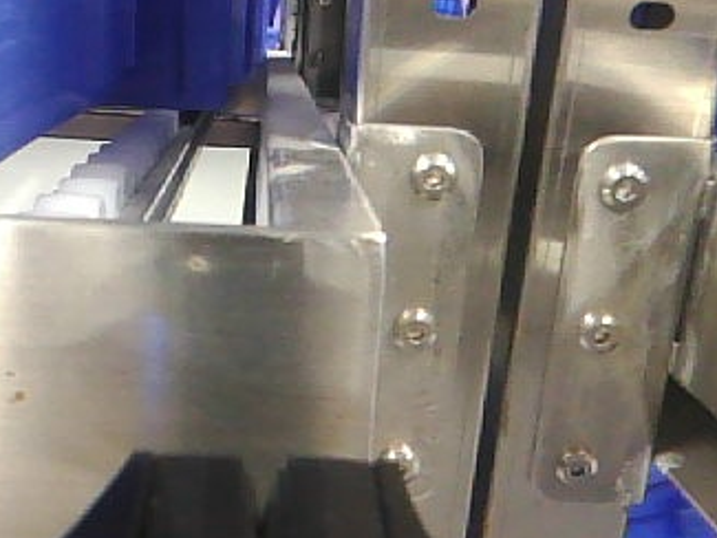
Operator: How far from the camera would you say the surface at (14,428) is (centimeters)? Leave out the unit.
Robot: 20.2
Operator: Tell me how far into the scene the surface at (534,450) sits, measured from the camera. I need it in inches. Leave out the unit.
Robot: 14.3
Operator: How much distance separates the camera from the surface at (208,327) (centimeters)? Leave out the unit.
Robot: 20.1
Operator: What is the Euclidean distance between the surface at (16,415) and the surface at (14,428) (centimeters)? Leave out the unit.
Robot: 0.3
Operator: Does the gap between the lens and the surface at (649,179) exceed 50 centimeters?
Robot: No.
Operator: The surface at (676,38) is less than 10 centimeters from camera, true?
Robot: No.
